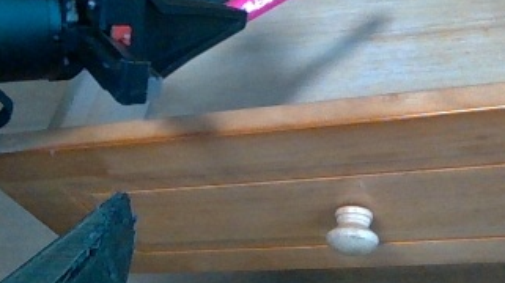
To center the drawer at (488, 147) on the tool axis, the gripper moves 58 mm right and 88 mm down.
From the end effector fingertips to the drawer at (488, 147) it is 170 mm.
